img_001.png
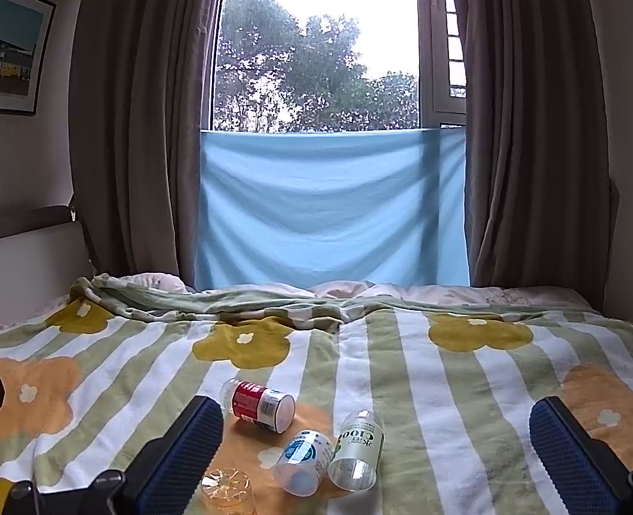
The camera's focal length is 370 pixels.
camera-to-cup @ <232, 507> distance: 32.1 centimetres
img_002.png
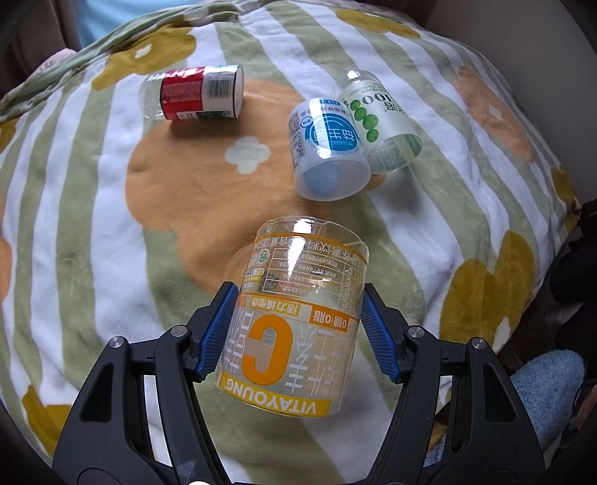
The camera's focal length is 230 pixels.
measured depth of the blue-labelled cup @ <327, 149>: 15.4 centimetres
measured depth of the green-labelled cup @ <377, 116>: 18.0 centimetres
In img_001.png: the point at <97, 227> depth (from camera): 129.8 centimetres
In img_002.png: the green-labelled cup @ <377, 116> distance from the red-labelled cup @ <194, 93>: 18.8 centimetres
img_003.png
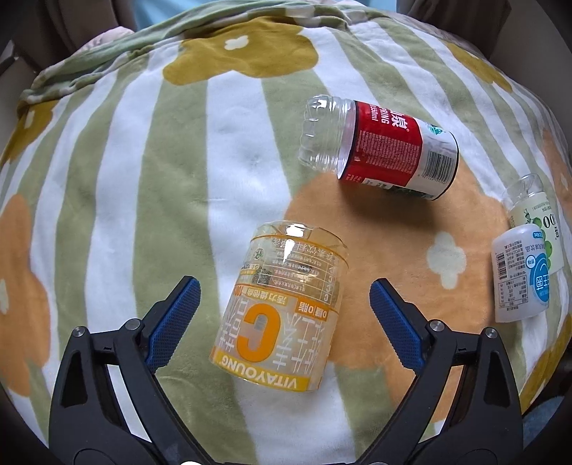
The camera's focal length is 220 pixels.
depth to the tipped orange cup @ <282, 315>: 9.4 centimetres
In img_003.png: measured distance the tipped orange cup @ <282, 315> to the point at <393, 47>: 45.4 centimetres
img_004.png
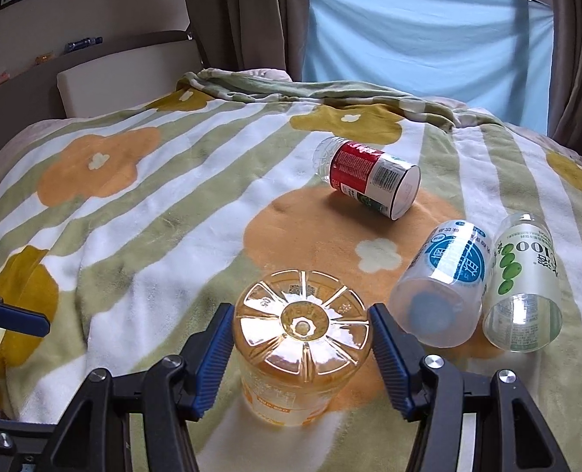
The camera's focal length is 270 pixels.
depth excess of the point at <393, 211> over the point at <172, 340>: 9.0 centimetres
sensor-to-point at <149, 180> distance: 40.6 centimetres
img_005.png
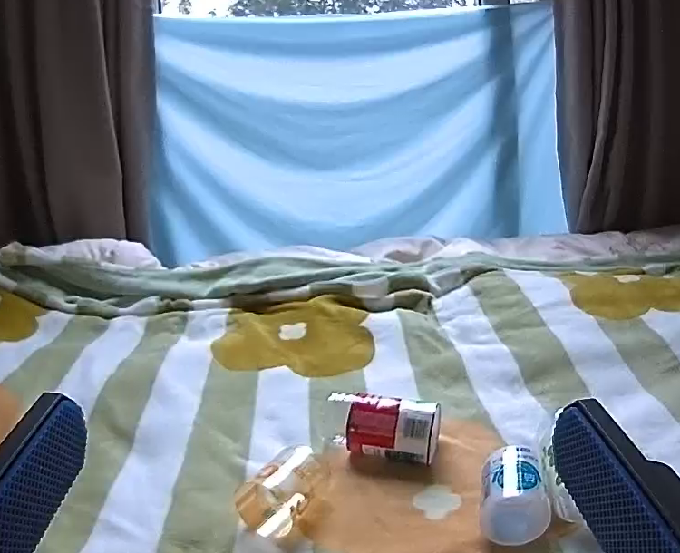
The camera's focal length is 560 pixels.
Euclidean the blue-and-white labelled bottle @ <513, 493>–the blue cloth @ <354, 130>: 110.5 centimetres
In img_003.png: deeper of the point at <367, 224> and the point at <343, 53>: The point at <343, 53>
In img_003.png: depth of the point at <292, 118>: 20.8 centimetres
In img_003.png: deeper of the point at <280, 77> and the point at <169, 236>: The point at <280, 77>
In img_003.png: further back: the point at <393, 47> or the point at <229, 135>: The point at <393, 47>
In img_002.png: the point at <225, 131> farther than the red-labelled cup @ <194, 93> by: 3.6 centimetres
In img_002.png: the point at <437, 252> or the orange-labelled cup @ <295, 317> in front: The orange-labelled cup @ <295, 317>
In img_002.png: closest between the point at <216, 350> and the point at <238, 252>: The point at <216, 350>
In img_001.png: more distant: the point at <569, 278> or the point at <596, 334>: The point at <569, 278>
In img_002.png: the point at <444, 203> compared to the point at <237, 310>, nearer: The point at <237, 310>
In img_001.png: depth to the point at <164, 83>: 115.2 centimetres
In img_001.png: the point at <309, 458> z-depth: 40.2 centimetres
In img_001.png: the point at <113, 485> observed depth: 6.4 centimetres
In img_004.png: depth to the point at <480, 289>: 12.4 centimetres
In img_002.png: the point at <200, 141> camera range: 22.5 centimetres
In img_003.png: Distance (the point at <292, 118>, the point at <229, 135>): 6.5 centimetres
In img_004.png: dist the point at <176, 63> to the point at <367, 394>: 125.8 centimetres
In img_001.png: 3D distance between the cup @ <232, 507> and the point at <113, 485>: 33.7 centimetres
